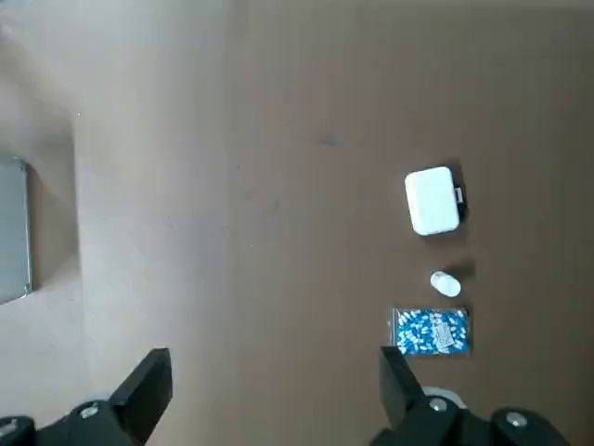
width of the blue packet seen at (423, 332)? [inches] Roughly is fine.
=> 3
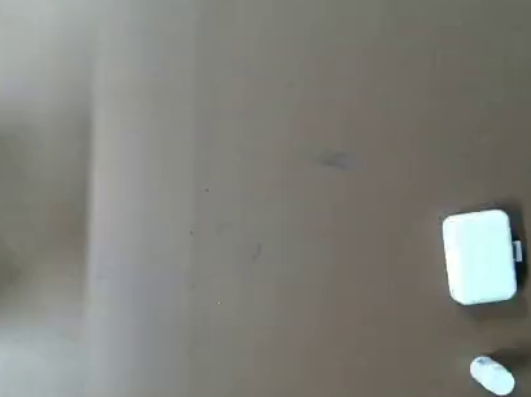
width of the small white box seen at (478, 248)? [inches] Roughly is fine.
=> 3
